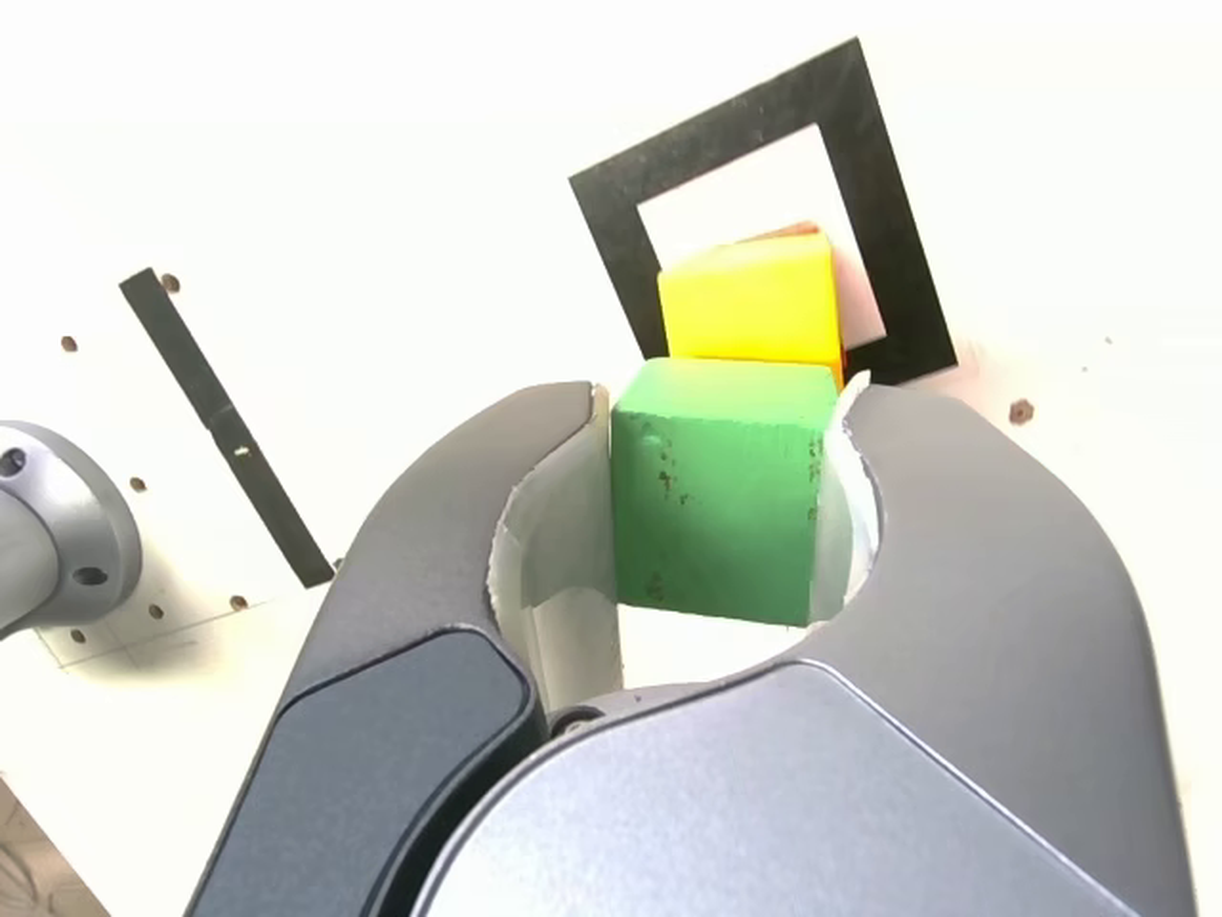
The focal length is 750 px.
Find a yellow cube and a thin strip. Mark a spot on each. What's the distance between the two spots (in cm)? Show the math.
Yellow cube: pixel (755, 304), depth ~ 17.4 cm
Thin strip: pixel (220, 423), depth ~ 31.7 cm
Offset across the image ~ 20.0 cm
Depth offset = 31.7 - 17.4 = 14.3 cm
Total distance = sqrt(offset across the image**2 + depth offset**2) = sqrt(20.0**2 + 14.3**2) = 24.6 cm
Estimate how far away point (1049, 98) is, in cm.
21.2
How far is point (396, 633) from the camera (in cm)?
7.5
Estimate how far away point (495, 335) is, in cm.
27.5
